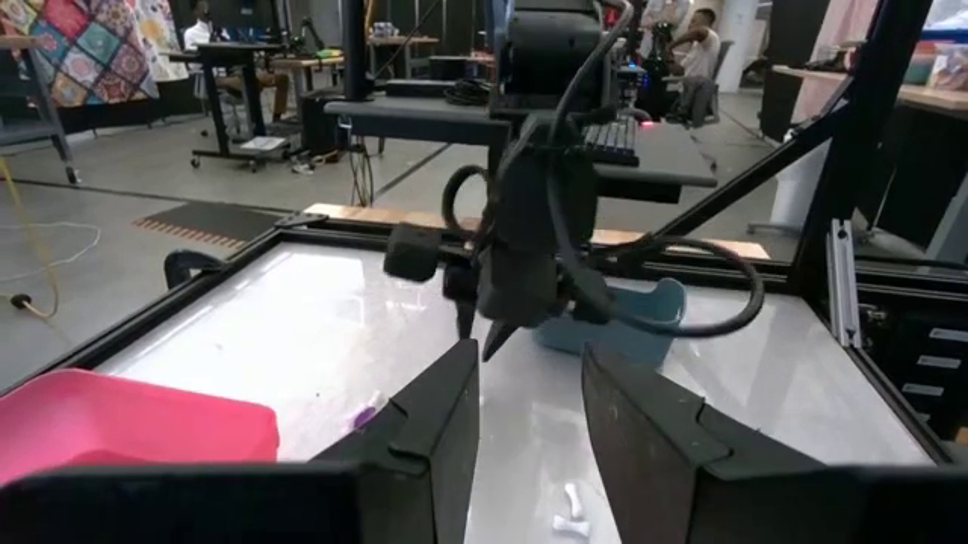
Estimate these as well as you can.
- Does the pink bin @ x=82, y=416 lie closer than 7 in to the tips of the claw? Return JSON.
- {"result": false}
